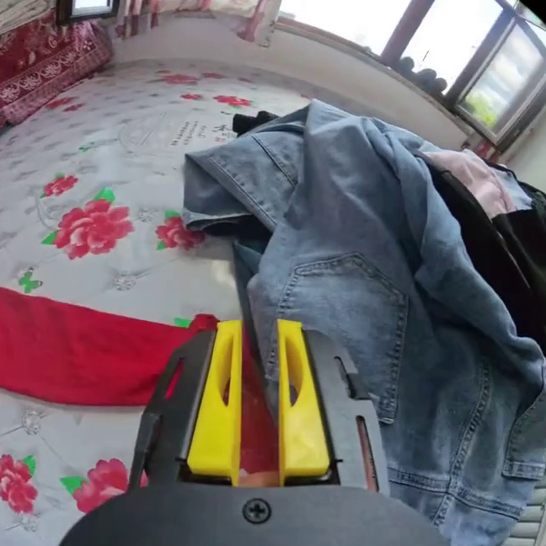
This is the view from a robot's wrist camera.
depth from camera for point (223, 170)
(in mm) Roughly 364mm.
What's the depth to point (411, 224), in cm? Roughly 21.3cm.
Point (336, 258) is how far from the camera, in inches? Roughly 10.5in.
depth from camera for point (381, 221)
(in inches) Roughly 9.6in.
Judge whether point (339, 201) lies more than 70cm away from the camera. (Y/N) N.
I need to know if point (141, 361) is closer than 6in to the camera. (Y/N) N.
